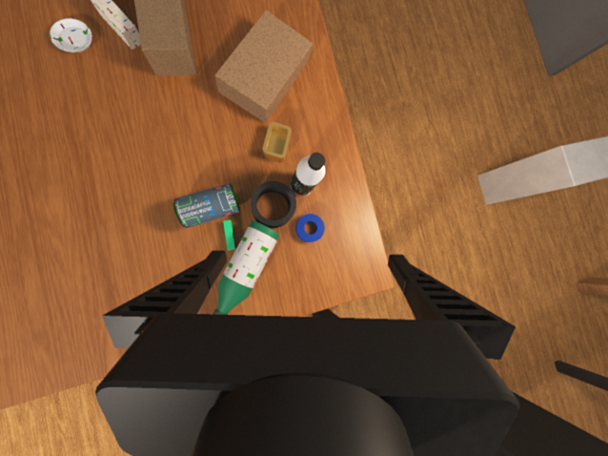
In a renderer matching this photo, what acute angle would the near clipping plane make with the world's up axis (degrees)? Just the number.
78
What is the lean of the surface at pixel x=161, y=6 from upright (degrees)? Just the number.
90
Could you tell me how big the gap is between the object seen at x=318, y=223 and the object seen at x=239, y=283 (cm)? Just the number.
4
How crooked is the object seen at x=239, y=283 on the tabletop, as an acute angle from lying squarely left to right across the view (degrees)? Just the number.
64
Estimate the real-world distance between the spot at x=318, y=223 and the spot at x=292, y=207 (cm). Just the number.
8
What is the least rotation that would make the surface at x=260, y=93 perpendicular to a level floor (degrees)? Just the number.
90
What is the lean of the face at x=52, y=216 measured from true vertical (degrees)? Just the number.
90
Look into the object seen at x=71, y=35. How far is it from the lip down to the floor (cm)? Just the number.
1
